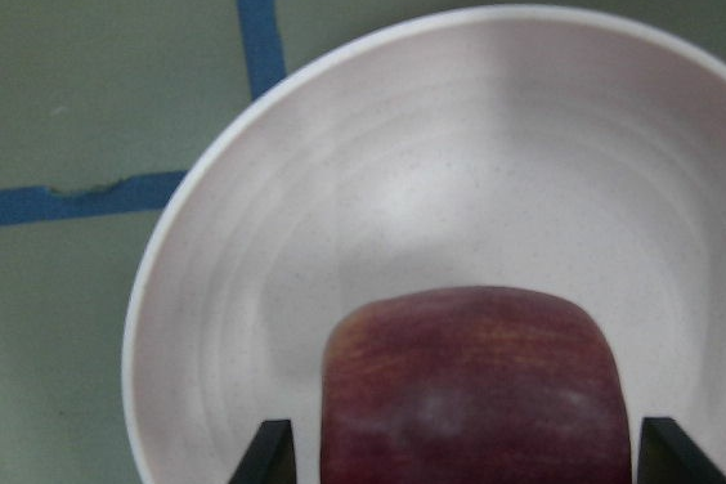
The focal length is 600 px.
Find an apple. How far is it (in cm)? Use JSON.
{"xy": [476, 461], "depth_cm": 10.9}
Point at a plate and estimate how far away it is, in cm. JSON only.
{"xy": [568, 152], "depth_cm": 16.1}
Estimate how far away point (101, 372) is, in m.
0.178
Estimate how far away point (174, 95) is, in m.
0.156
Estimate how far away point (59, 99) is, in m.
0.154
